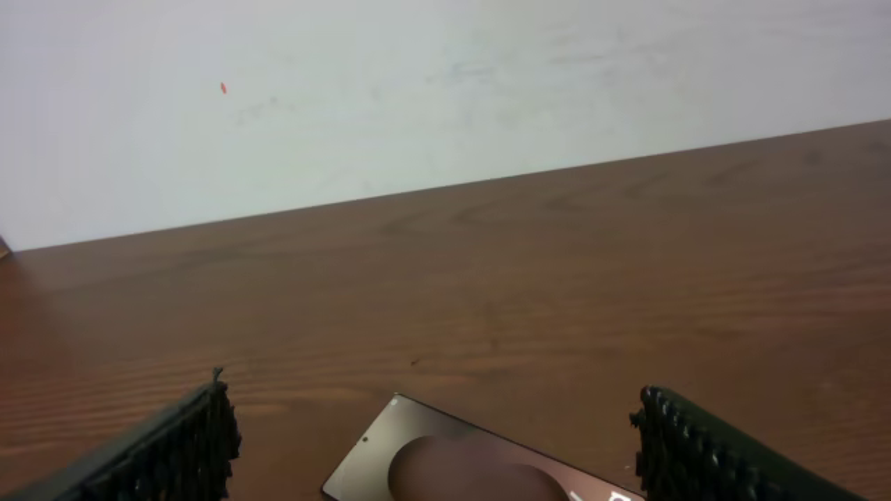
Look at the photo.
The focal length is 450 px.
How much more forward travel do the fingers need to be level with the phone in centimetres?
11.4 centimeters
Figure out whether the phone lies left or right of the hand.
left
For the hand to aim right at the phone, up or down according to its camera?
down
